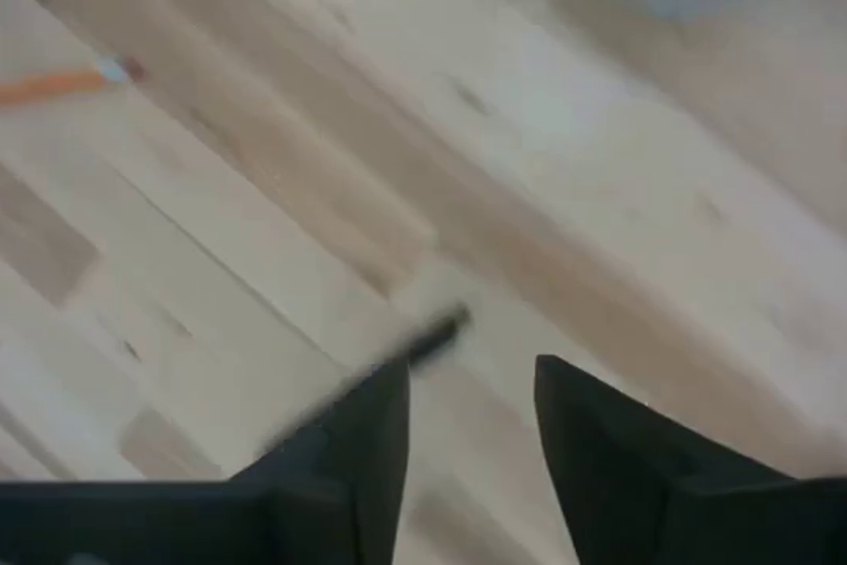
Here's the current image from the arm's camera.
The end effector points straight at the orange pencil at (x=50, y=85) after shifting 22.0 cm left and 6.2 cm up.
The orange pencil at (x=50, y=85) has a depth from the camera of 28.2 cm.
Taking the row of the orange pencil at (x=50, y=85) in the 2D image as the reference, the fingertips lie below it.
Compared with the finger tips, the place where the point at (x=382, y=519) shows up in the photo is lower.
